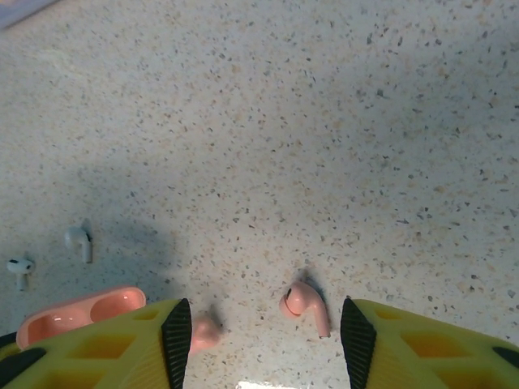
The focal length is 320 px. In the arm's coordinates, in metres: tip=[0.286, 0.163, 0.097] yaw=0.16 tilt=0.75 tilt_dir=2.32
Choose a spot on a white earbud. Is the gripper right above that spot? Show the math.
White earbud: at (76, 237)
Where the gripper would land: (340, 282)
Gap right in the image ≈ -0.214 m
Gap up in the image ≈ 0.029 m
Image right, in the arm's axes = (cos(yaw), sin(yaw)) = (cos(0.16), sin(0.16)) = (0.987, 0.159)
Image up, in the arm's axes = (-sin(yaw), cos(yaw)) = (-0.159, 0.987)
Move = gap right · image right + gap up · image up = -0.214 · (0.987, 0.159) + 0.029 · (-0.159, 0.987) = (-0.216, -0.005) m
Target = tip + move = (0.286, 0.163) + (-0.216, -0.005) = (0.070, 0.158) m
Distance to move = √((-0.216)² + (-0.005)²) = 0.216 m
Lined up (within 0.02 m)? 0.216 ≥ 0.02, so no
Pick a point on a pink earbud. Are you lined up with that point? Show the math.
Pink earbud: at (204, 336)
Where the gripper would land: (340, 282)
Gap right in the image ≈ -0.079 m
Gap up in the image ≈ -0.033 m
Image right, in the arm's axes = (cos(yaw), sin(yaw)) = (cos(0.16), sin(0.16)) = (0.987, 0.159)
Image up, in the arm's axes = (-sin(yaw), cos(yaw)) = (-0.159, 0.987)
Move = gap right · image right + gap up · image up = -0.079 · (0.987, 0.159) + (-0.033) · (-0.159, 0.987) = (-0.073, -0.045) m
Target = tip + move = (0.286, 0.163) + (-0.073, -0.045) = (0.213, 0.118) m
Distance to move = √((-0.073)² + (-0.045)²) = 0.086 m
Lined up (within 0.02 m)? 0.086 ≥ 0.02, so no
